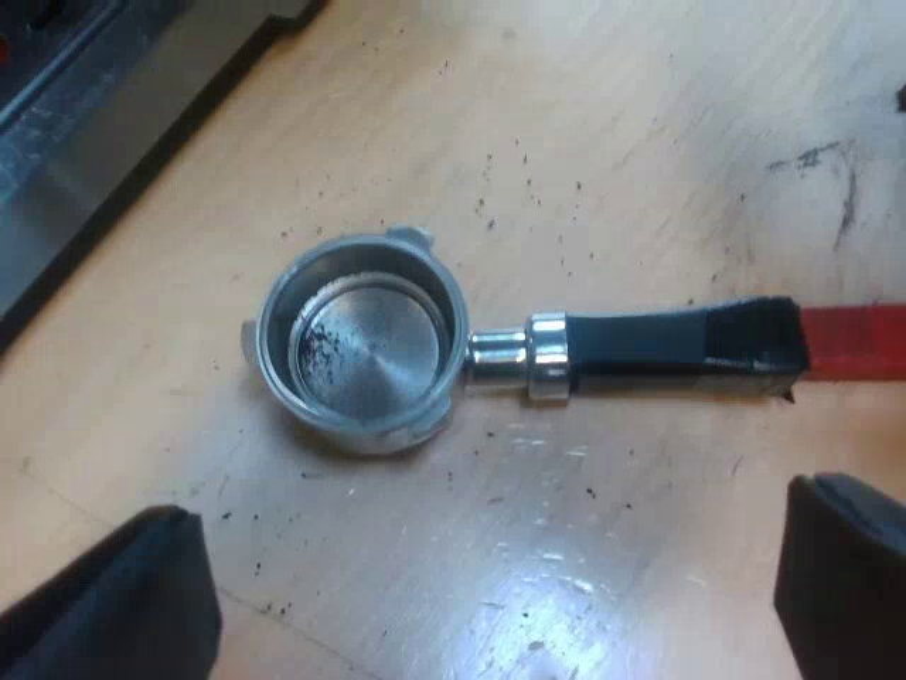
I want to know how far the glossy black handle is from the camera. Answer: Approximately 25.7 centimetres.
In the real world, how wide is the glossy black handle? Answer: I'd estimate 2.4 centimetres.
